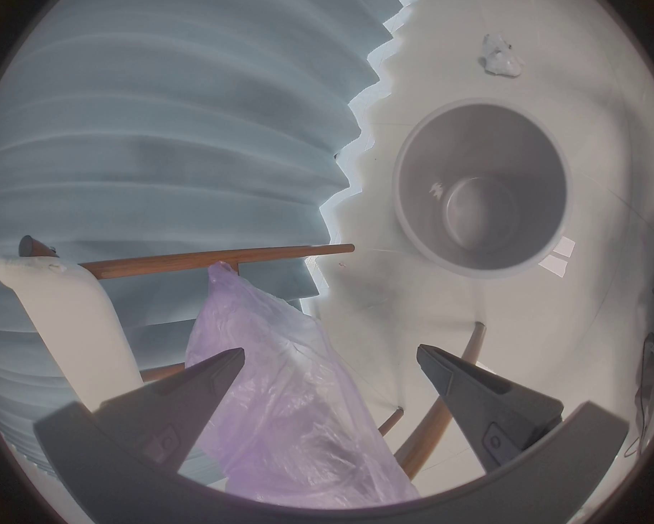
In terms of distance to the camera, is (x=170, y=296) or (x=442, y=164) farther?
(x=170, y=296)

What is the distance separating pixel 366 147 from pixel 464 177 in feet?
1.072

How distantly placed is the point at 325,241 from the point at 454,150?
17.96 inches

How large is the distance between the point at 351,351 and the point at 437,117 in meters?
0.676

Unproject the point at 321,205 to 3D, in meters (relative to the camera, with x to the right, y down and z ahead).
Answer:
(-0.019, -0.206, 0.654)

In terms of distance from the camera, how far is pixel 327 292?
69.5cm

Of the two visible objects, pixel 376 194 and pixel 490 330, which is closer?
pixel 490 330

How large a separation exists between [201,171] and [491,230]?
0.655 meters

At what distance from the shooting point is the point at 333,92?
1.516ft

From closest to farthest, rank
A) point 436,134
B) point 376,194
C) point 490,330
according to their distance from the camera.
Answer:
1. point 436,134
2. point 490,330
3. point 376,194

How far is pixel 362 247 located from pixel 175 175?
1.770ft

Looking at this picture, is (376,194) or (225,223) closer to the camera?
(225,223)

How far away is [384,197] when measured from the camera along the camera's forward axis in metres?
0.511

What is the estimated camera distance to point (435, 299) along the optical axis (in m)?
0.423

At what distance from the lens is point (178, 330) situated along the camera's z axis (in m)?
0.415

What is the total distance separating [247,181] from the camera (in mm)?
428

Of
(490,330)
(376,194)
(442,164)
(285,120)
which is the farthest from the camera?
(376,194)

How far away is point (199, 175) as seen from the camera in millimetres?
347

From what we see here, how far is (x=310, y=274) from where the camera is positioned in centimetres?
70.0

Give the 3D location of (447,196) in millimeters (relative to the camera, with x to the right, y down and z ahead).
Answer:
(283, -152, 373)

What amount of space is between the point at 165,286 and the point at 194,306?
9.2 centimetres

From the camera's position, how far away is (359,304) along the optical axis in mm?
594

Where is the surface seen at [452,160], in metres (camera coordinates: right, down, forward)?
(0.234, -0.188, 0.276)
